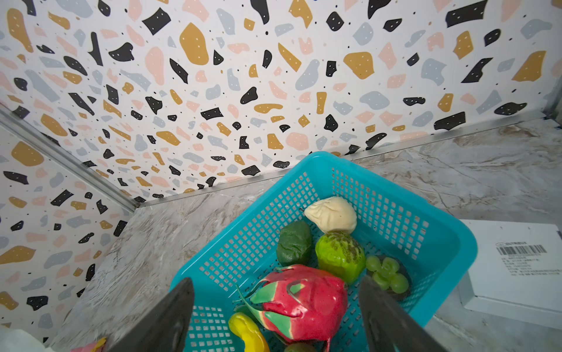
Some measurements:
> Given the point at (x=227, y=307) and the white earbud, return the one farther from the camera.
I can't see the white earbud here.
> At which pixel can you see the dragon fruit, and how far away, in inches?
(x=306, y=298), 9 in
